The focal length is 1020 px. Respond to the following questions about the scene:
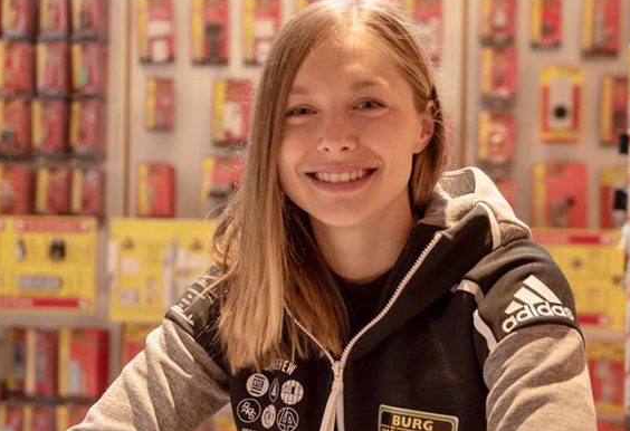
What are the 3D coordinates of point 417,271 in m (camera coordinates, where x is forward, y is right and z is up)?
(1.65, 0.17, -0.09)

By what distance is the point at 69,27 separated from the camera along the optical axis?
4.73 meters

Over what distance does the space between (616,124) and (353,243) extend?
2890 mm

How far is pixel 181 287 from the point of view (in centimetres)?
449

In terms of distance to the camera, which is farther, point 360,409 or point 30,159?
point 30,159

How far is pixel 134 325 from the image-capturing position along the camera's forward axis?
471 centimetres

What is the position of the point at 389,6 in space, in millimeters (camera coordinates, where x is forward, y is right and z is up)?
(1765, 129, 363)

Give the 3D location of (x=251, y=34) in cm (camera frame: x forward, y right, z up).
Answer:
(461, -28, 81)

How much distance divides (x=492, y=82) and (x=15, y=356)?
2.49 m

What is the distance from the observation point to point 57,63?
4.67m

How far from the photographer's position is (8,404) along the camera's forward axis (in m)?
4.69

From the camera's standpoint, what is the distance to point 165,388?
1764 mm

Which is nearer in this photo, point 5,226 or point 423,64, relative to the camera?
point 423,64

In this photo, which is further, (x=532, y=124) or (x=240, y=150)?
(x=532, y=124)

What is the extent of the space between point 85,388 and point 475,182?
3.18m

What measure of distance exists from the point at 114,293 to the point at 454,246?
310 centimetres

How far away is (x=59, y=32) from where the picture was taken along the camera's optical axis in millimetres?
4685

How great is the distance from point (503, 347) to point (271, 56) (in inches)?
23.7

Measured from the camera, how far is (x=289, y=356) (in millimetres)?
1764

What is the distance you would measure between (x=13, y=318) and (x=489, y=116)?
2413 mm

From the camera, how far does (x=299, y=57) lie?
165cm
